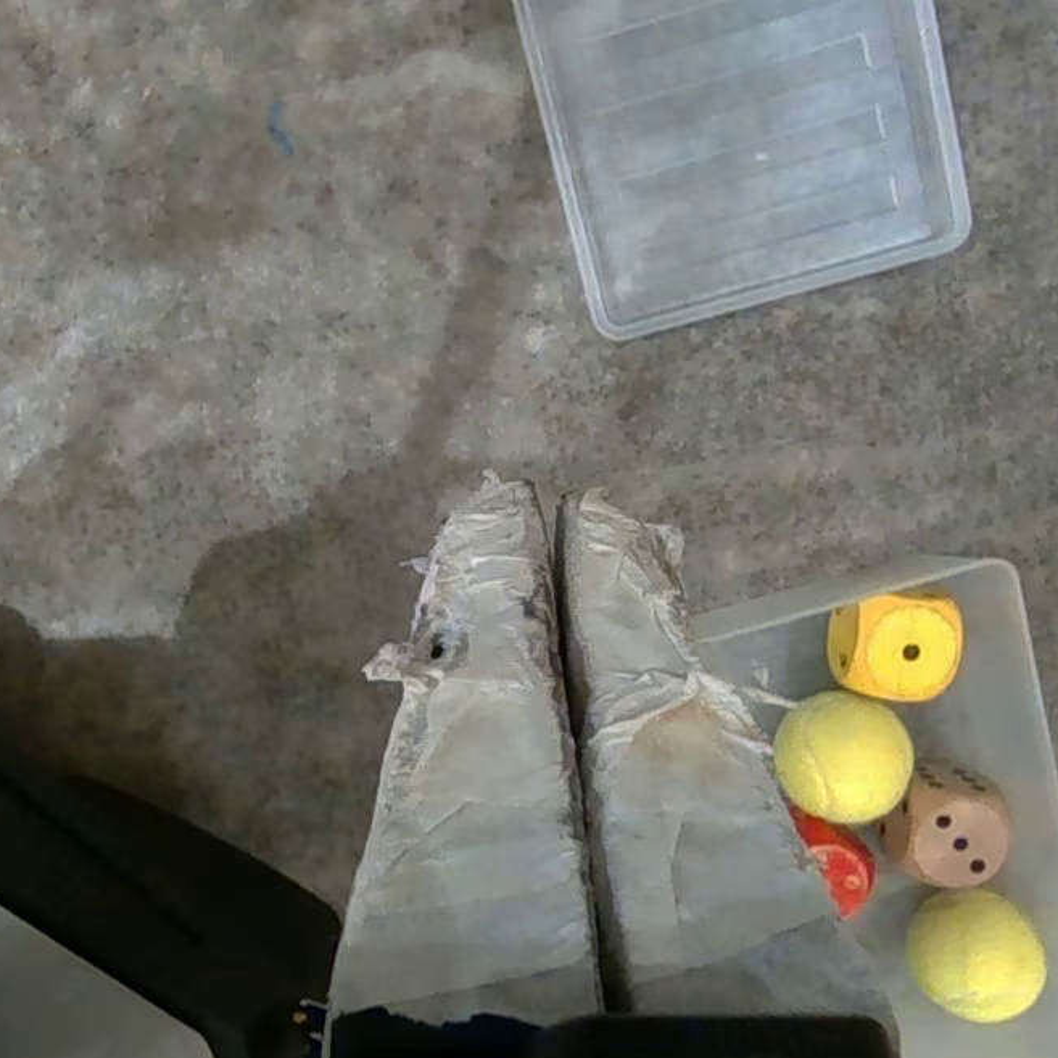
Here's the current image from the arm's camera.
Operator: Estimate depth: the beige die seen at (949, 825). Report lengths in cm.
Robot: Maybe 51.0 centimetres.
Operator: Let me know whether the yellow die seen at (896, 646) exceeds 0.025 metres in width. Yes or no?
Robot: Yes.
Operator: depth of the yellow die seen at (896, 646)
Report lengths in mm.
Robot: 486 millimetres or so.
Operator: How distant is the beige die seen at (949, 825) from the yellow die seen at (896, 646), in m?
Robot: 0.100 metres
